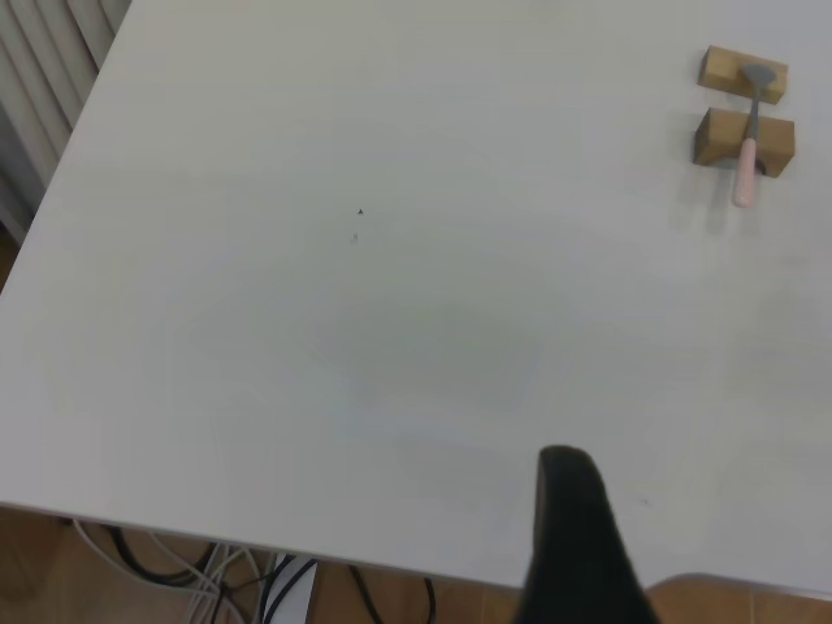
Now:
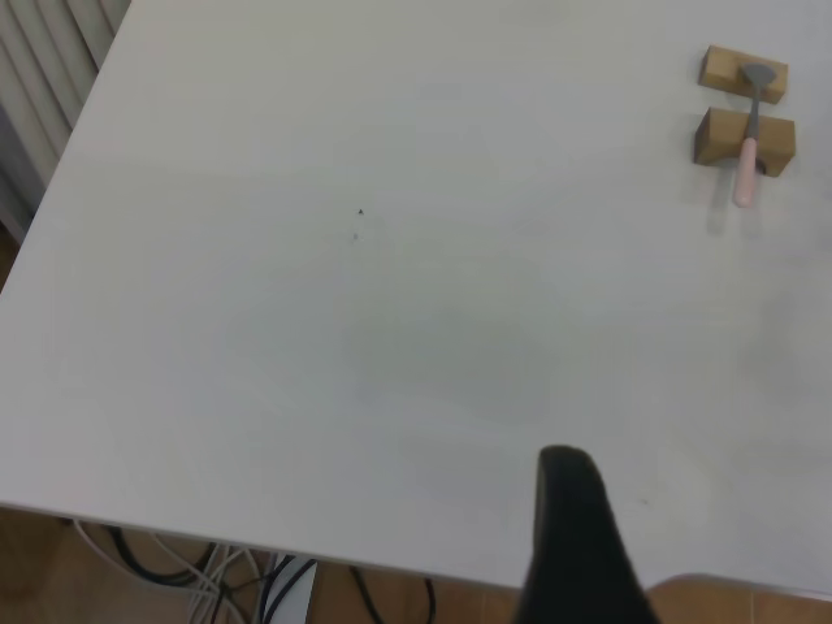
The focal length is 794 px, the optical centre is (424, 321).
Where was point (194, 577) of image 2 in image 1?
[194, 578]
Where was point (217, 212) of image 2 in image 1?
[217, 213]
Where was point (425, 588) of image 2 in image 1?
[425, 588]
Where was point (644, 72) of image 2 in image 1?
[643, 72]
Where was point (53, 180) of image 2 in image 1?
[53, 181]
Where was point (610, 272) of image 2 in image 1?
[609, 272]
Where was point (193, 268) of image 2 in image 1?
[192, 268]
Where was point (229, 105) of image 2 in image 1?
[229, 106]
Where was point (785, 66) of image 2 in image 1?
[785, 67]
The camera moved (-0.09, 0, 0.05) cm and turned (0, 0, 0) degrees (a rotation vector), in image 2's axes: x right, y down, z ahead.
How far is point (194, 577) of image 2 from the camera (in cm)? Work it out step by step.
In image 1: (194, 578)
Lens distortion: small
Corrected for the turn = (194, 578) rotated by (0, 0, 0) degrees = (194, 578)
Disparity in y = 578 - 577 = 1 px, too small to triangulate
Depth by eye ~ 126.8 cm
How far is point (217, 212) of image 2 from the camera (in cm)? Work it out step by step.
In image 1: (217, 213)
Lens distortion: small
Corrected for the turn = (217, 213) rotated by (0, 0, 0) degrees = (217, 213)
Disparity in y = 213 - 212 = 1 px, too small to triangulate
Depth by eye ~ 55.6 cm
